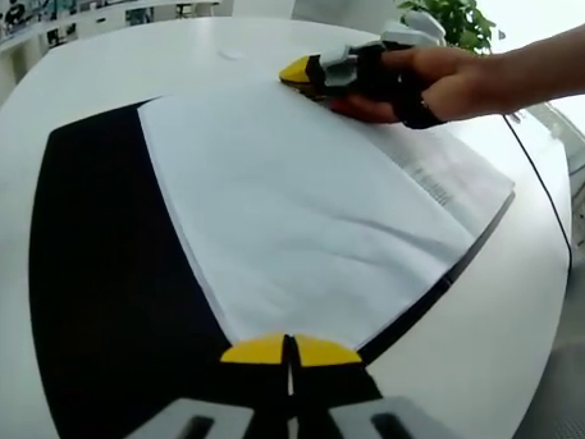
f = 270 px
What depth does the camera see the spot at 240,33 at?
550 millimetres
What depth does the camera see the spot at 469,72 at?
160 millimetres
Let me know the depth of the spot at 273,228.
164 millimetres
From the camera's point of view, how much farther is the spot at 424,49 than the spot at 379,293?
45 millimetres
